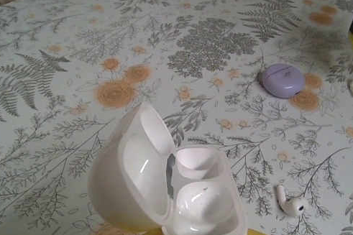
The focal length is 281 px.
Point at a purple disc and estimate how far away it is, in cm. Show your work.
Position in the image: (285, 81)
Edge pixels: (268, 66), (296, 94)
Size in the image = sqrt((296 - 268)^2 + (94 - 66)^2) = 40 px
Actual size ≈ 4.8 cm
Distance = focal length * actual size / size in the image = 281 * 4.8 / 40 = 33.7 cm
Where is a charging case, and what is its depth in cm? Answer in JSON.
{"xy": [197, 220], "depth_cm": 7.2}
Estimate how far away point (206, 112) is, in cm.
30.9
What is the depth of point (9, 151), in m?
0.259
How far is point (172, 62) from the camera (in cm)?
36.0
